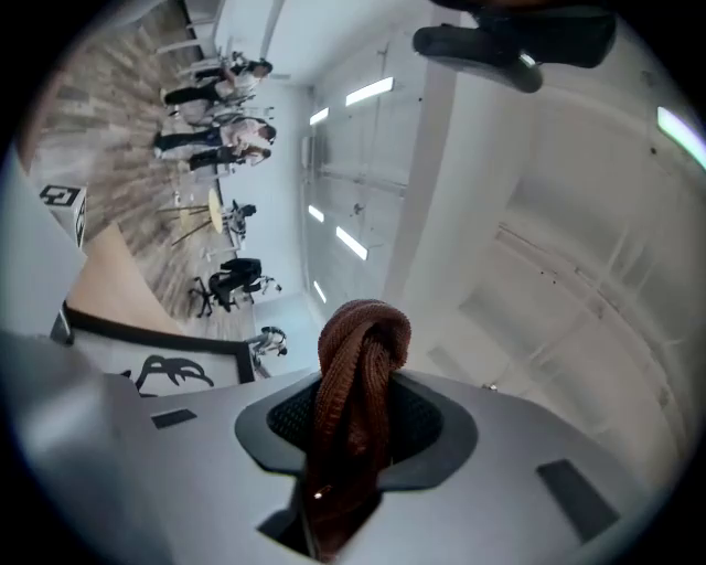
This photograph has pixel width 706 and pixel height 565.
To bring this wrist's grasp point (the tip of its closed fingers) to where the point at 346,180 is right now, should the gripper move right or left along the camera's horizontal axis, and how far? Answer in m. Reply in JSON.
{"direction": "left", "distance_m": 0.300}

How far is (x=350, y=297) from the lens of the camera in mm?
6028

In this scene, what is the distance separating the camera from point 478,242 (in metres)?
1.46

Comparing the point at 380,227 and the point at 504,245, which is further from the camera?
the point at 380,227

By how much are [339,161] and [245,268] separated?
408.5cm

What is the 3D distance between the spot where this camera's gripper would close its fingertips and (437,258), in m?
1.33

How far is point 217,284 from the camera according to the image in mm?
2205

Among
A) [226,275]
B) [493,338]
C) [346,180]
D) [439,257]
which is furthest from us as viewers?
[346,180]

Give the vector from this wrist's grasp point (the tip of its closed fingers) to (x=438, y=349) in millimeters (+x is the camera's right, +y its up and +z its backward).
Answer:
(1594, -1190, -2896)

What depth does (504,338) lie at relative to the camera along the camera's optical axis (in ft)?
5.86

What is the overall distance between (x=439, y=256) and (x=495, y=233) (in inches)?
40.74

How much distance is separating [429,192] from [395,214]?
8.142 ft

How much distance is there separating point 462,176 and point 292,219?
6808mm

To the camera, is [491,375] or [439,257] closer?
[439,257]

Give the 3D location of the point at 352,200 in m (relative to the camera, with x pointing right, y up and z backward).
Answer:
(-0.152, 2.366, -4.288)

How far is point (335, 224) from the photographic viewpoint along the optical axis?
555.8cm

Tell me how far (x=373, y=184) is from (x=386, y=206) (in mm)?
645

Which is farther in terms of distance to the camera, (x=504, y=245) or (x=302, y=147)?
(x=302, y=147)

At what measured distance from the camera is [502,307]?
1775 mm

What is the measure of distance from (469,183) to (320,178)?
5.99 meters

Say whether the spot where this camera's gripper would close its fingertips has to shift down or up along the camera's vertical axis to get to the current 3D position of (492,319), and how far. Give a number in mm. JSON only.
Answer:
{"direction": "down", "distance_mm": 405}

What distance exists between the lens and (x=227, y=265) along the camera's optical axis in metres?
2.25

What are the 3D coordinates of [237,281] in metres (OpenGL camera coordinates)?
(-1.899, 0.069, -2.307)

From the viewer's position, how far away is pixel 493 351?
1963 millimetres

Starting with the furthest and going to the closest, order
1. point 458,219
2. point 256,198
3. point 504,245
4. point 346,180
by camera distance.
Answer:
point 256,198 > point 346,180 > point 504,245 > point 458,219

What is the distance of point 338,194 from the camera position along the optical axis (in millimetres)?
4863

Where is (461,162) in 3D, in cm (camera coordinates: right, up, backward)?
(62.1, 74.2, -77.1)
